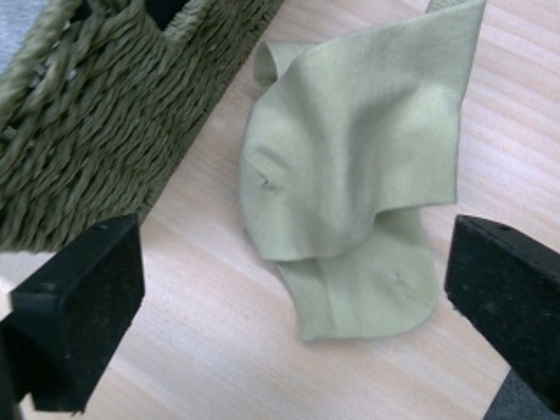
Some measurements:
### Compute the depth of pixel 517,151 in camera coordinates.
19.7 centimeters

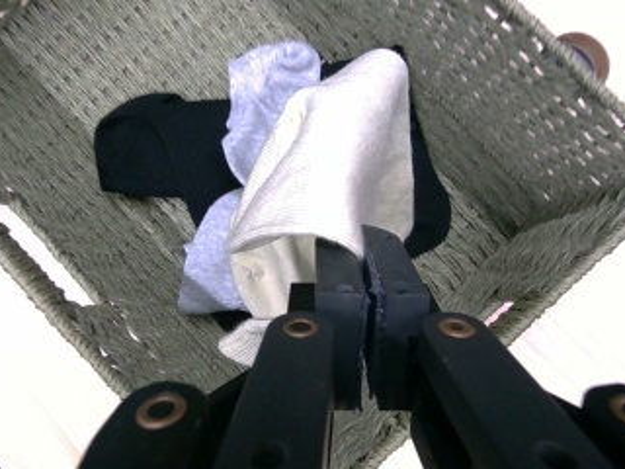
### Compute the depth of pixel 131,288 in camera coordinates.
29.0 centimeters

